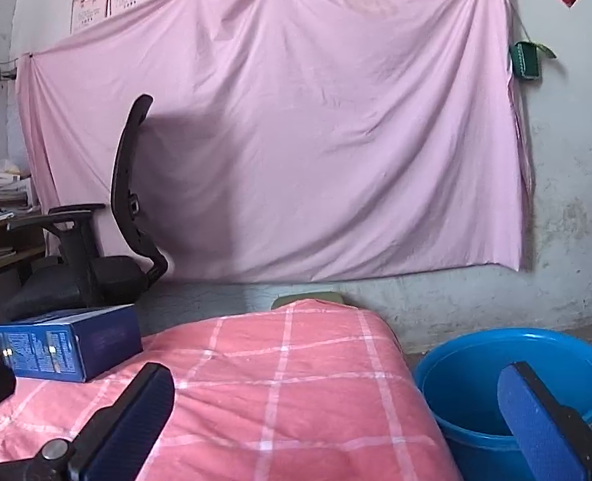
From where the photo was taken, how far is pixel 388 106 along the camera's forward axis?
1146 mm

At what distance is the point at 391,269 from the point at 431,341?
343 mm

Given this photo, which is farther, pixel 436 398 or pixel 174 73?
pixel 174 73

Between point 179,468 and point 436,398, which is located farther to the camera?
point 436,398

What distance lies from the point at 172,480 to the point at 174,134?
46.47 inches

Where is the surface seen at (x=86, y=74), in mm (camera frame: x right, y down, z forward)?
(-815, -638, 1198)

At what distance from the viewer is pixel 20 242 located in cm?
113.3

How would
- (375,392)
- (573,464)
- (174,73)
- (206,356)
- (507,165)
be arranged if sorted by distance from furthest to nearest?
(174,73) > (507,165) > (206,356) > (375,392) > (573,464)

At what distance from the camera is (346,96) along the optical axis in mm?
1163

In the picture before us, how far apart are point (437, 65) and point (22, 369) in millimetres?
1324

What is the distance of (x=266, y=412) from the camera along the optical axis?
31.1cm

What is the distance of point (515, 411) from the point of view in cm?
8.7

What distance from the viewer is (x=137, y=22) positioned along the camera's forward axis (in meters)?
1.16

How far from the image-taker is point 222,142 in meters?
1.22

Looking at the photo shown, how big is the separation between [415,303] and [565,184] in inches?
29.35

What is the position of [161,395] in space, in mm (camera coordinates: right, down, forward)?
(-41, 45, 100)

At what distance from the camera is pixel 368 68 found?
1.14 metres

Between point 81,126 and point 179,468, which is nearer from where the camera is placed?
point 179,468

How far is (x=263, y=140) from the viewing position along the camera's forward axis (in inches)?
47.61

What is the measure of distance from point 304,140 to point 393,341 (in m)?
0.87

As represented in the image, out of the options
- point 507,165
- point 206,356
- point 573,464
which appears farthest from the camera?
point 507,165

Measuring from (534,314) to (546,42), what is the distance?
1072 millimetres

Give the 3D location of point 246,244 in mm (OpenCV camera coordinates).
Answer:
(-167, 13, 1266)
